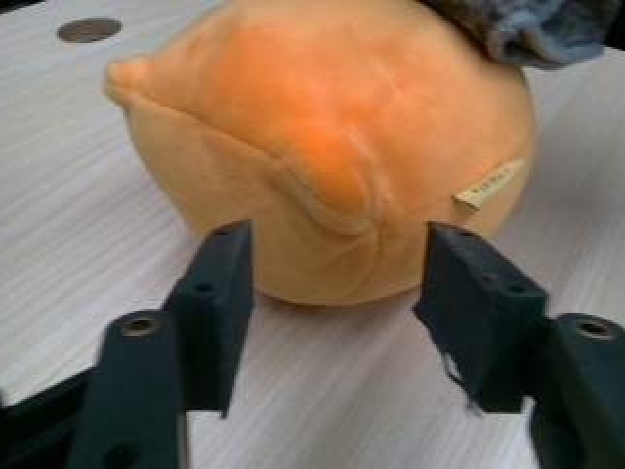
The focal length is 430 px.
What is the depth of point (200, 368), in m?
0.076
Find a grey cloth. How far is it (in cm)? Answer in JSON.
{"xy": [545, 34], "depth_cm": 13.9}
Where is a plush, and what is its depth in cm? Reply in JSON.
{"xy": [321, 112], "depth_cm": 11.7}
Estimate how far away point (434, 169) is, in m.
0.121
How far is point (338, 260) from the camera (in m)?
0.127
